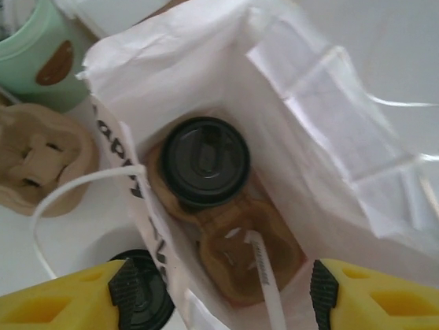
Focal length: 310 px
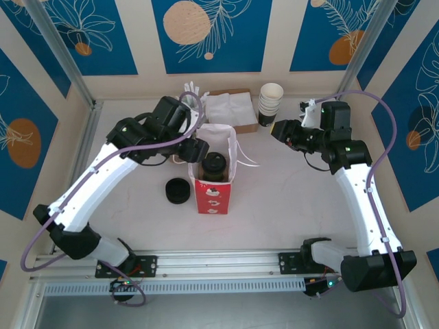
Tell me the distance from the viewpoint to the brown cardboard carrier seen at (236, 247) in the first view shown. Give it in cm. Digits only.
38.9
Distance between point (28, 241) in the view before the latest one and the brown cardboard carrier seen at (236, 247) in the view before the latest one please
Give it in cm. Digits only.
25.8
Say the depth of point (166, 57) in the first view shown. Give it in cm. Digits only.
19.7
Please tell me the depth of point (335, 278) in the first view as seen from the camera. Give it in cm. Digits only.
7.6
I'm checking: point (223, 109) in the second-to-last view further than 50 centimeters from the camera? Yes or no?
No
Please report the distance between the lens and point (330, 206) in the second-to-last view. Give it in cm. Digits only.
24.2
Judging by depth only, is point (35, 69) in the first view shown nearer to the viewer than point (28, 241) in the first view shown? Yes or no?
Yes
